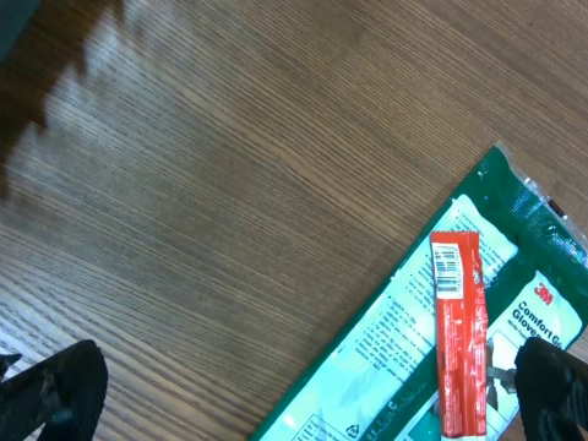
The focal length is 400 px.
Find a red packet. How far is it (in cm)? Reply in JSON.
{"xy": [461, 304], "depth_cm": 22.8}
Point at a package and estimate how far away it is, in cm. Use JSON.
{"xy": [363, 396], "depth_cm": 23.2}
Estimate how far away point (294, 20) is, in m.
0.230
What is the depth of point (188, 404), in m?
0.223
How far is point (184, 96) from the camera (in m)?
0.218
